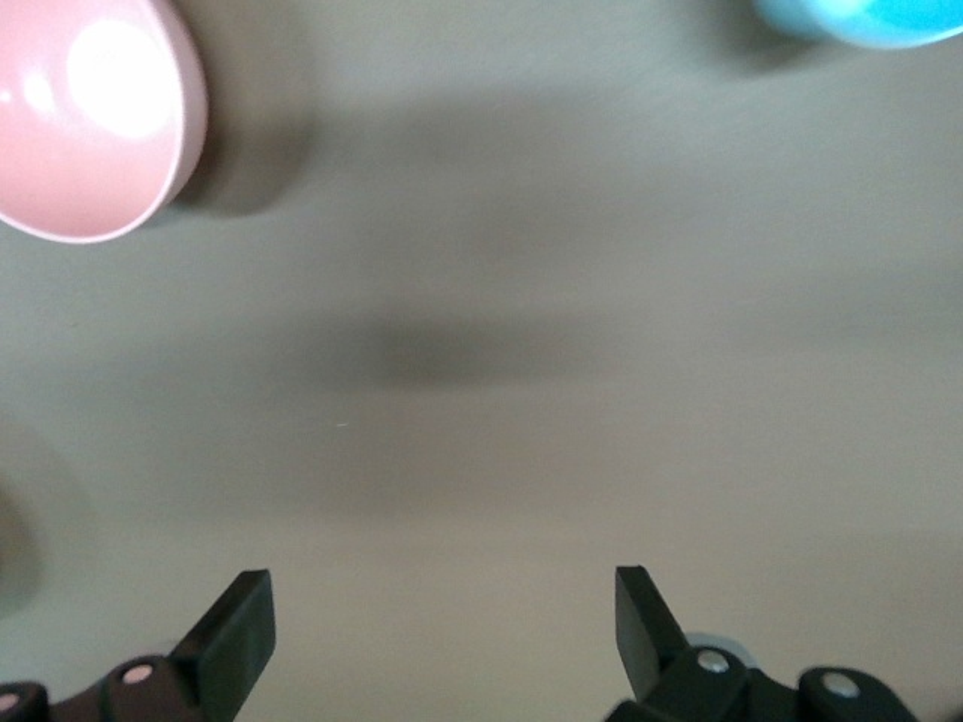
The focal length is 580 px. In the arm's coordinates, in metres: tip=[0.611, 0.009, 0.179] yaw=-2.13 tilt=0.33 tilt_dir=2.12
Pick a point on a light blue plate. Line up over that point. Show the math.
Light blue plate: at (870, 23)
Spot straight below the gripper: (512, 335)
Offset right in the image ≈ 0.141 m
Offset up in the image ≈ 0.150 m
Image right, in the arm's axes = (cos(yaw), sin(yaw)) = (cos(-2.13), sin(-2.13)) = (-0.531, -0.848)
Image up, in the arm's axes = (-sin(yaw), cos(yaw)) = (0.848, -0.531)
Move = offset right × image right + offset up × image up = 0.141 × (-0.531, -0.848) + 0.150 × (0.848, -0.531) = (0.052, -0.199) m
Target = tip + move = (0.611, 0.009) + (0.052, -0.199) = (0.663, -0.190) m
Distance to move = √(0.052² + (-0.199)²) = 0.206 m
Already lined up (within 0.02 m)? 0.206 ≥ 0.02, so no
